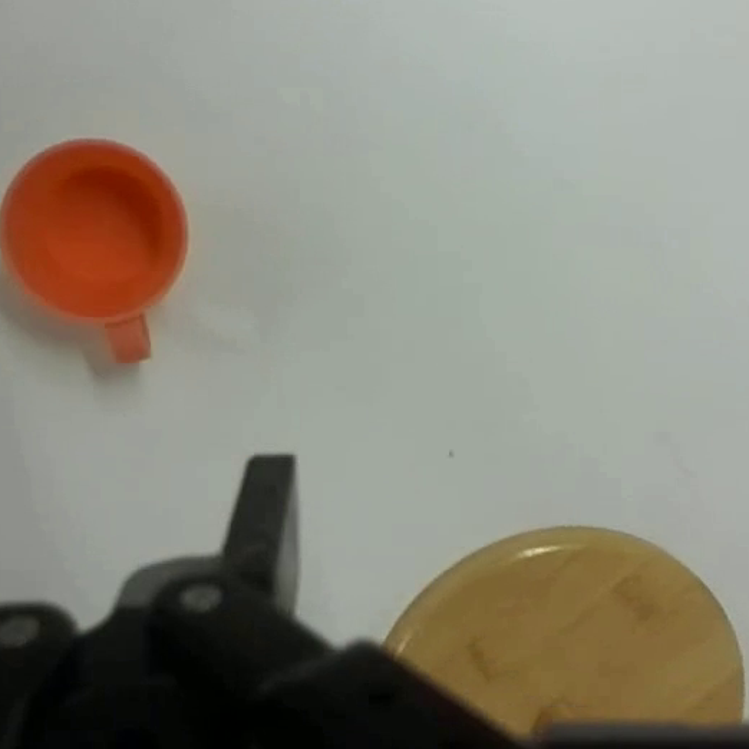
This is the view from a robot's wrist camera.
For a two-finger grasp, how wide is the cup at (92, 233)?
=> about 6.2 centimetres
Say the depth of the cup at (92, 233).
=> about 36.5 centimetres
